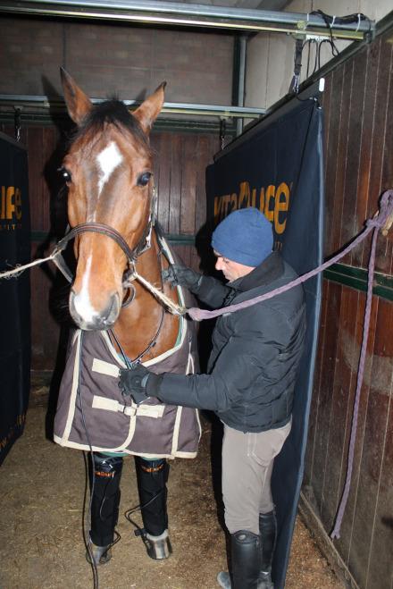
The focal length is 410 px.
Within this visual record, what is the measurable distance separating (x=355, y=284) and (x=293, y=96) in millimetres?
920

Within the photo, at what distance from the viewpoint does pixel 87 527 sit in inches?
81.4

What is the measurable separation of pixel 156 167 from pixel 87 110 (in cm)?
258

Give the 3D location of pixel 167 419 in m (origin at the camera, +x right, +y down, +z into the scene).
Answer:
(-0.13, 0.55, 1.81)

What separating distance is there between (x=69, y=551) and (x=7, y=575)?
287mm

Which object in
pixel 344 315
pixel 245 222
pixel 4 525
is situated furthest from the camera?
pixel 4 525

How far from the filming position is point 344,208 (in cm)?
184

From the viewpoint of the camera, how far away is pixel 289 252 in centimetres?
182

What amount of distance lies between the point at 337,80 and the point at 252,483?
179 centimetres

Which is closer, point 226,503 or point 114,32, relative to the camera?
point 226,503

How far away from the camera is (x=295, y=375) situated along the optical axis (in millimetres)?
1628

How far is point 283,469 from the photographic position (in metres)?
1.81

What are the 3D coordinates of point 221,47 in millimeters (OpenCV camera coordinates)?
(243, -2354, 3908)

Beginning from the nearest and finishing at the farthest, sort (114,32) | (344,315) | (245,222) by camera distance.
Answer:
1. (245,222)
2. (344,315)
3. (114,32)

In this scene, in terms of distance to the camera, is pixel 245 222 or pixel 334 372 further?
pixel 334 372

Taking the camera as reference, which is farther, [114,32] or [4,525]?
[114,32]

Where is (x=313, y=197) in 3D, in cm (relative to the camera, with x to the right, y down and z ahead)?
(46, -38, 160)

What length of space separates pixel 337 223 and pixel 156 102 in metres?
0.97

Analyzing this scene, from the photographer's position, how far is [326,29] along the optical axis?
1.58 m

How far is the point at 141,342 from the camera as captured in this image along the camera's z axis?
1753 millimetres

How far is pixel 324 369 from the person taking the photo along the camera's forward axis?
6.78 feet

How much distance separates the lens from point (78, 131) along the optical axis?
54.2 inches

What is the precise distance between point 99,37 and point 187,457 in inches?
149
